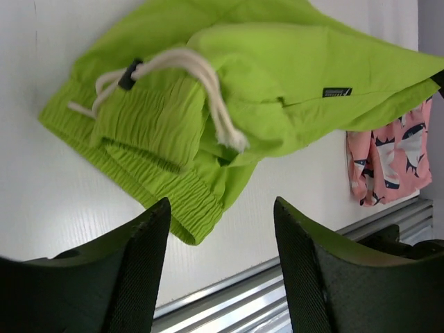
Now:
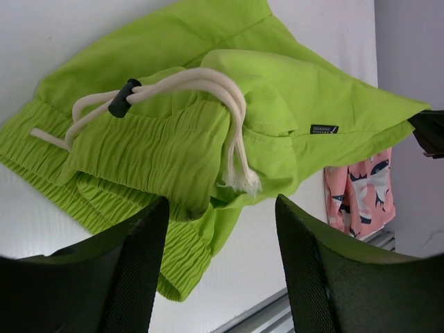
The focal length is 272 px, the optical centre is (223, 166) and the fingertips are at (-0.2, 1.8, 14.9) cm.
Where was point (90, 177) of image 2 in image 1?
[112, 142]
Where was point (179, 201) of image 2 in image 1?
[163, 157]
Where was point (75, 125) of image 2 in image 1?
[98, 99]
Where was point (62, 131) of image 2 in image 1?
[91, 103]
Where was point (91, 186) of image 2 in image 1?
[117, 149]
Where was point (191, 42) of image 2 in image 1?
[197, 17]
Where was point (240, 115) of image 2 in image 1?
[211, 87]
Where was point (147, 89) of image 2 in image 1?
[143, 67]
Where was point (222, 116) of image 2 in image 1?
[196, 89]
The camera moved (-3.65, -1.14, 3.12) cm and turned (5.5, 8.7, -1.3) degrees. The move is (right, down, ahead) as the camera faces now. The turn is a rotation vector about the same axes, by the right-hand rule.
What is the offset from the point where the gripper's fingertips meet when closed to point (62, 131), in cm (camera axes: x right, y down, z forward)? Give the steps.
In image 1: (91, 103)
Lens distortion: small
With the camera's turn undone = (91, 103) rotated by (-5.5, -8.7, 1.3) degrees = (40, 122)
Shift in x = 40 - 62 = -22 px
Pixels from centre = 40 - 223 = -183 px
Depth = (focal length × move right - pixels from centre × move ahead) / shift = (272 × (-3.65) - (-183) × 3.12) / (-22) = (-992.8 - (-570.96)) / (-22) = -421.84 / (-22) = 19.2 cm
Right of the camera = (x - centre x) × depth / focal length = (62 - 223) × 19.2 / 272 = -11.4 cm
Down from the camera = (y - centre y) × depth / focal length = (131 - 166) × 19.2 / 272 = -2.5 cm
From the fingertips = (right, down, depth) - fingertips = (-11.4, -2.5, 19.2) - (-0.2, 1.8, 14.9) = (-11.2, -4.3, 4.3) cm
Would the fingertips close on that exact spot? no
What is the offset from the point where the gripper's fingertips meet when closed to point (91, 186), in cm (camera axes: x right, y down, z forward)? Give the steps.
In image 1: (117, 149)
Lens distortion: small
With the camera's turn undone = (117, 149) rotated by (-5.5, -8.7, 1.3) degrees = (66, 172)
Shift in x = 66 - 91 = -25 px
Pixels from centre = 66 - 223 = -157 px
Depth = (focal length × move right - pixels from centre × move ahead) / shift = (272 × (-3.65) - (-157) × 3.12) / (-25) = (-992.8 - (-489.84)) / (-25) = -502.96 / (-25) = 20.1 cm
Right of the camera = (x - centre x) × depth / focal length = (91 - 223) × 20.1 / 272 = -9.8 cm
Down from the camera = (y - centre y) × depth / focal length = (186 - 166) × 20.1 / 272 = 1.5 cm
From the fingertips = (right, down, depth) - fingertips = (-9.8, 1.5, 20.1) - (-0.2, 1.8, 14.9) = (-9.6, -0.3, 5.2) cm
Would the fingertips close on that exact spot? no
